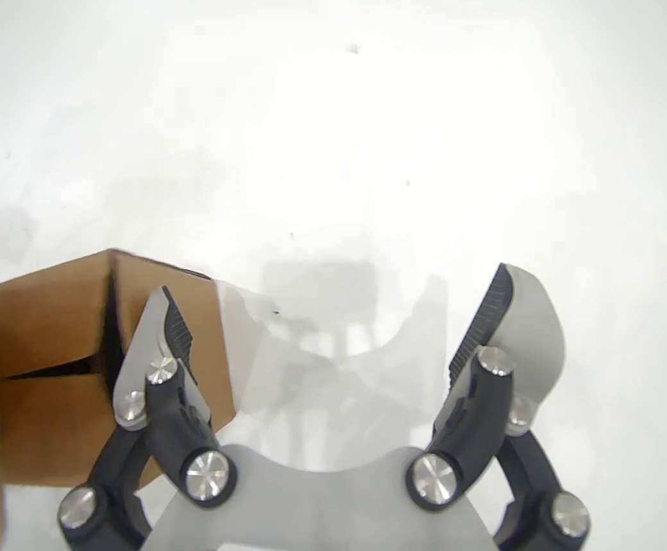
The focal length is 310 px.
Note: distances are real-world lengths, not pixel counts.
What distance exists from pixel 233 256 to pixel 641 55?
0.972ft

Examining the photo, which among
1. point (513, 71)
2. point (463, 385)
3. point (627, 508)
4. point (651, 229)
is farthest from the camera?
point (513, 71)

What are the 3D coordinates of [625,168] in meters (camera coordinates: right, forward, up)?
(0.174, 0.184, 0.063)

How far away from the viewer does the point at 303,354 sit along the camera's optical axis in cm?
17.5

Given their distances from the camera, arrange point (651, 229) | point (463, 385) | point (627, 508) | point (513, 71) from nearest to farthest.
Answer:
point (463, 385), point (627, 508), point (651, 229), point (513, 71)

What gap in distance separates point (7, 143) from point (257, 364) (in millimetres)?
274

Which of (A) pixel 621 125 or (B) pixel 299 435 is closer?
(B) pixel 299 435

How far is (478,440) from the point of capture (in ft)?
0.209

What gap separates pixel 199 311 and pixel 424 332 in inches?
4.72

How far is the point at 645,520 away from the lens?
0.494ft

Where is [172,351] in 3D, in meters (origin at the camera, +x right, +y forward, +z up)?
(-0.046, 0.088, -0.022)

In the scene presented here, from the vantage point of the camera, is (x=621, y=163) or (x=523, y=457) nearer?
(x=523, y=457)

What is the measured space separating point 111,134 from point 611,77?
342 mm

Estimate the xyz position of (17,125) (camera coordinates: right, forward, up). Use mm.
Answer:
(-256, 219, 122)

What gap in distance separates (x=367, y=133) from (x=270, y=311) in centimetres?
12.7

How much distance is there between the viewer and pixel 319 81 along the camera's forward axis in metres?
0.208

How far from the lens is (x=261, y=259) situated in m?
0.187

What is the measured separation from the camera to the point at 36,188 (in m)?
0.206

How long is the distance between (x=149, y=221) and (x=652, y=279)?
0.982ft

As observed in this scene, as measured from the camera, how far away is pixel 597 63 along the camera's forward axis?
19.7 cm

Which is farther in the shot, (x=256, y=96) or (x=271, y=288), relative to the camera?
(x=256, y=96)

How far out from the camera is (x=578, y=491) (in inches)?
6.12

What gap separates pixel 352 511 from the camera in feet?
0.174
